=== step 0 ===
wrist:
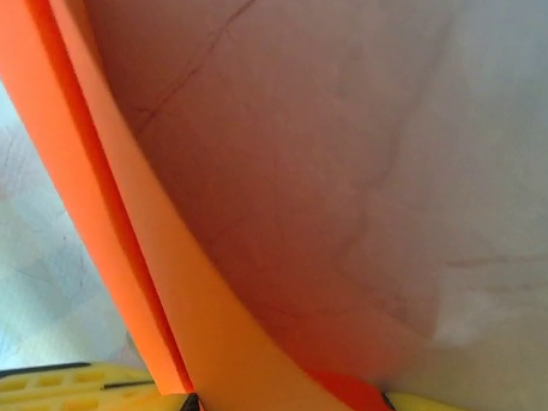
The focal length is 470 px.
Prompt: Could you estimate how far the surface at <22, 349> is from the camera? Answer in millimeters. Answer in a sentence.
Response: I'd estimate 260 mm.

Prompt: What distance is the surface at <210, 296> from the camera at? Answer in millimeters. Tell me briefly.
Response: 96 mm from the camera.

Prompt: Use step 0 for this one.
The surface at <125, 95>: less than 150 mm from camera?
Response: Yes

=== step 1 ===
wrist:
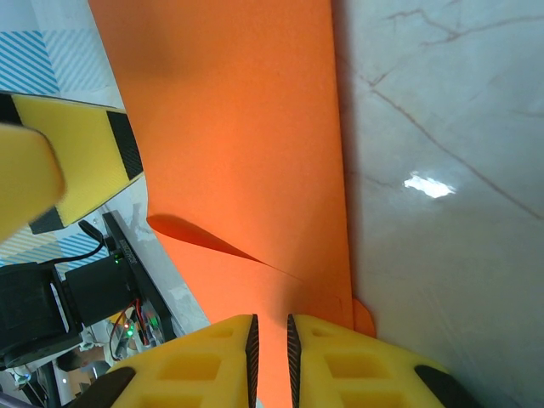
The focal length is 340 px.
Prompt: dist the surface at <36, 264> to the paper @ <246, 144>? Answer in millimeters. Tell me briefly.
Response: About 337 mm apart.

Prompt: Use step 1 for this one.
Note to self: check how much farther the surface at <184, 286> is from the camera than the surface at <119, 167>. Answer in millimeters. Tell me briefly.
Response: Estimated 75 mm.

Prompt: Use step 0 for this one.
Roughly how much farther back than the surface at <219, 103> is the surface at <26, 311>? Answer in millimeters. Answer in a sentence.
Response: I'd say 135 mm.

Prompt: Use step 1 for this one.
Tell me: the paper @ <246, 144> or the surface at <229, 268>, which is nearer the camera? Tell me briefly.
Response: Should be the paper @ <246, 144>.

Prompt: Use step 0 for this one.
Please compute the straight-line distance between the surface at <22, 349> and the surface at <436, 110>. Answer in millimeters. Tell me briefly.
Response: About 274 mm.

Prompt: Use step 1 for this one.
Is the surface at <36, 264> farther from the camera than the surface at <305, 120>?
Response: Yes

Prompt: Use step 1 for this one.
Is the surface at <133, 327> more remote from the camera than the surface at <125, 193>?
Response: Yes

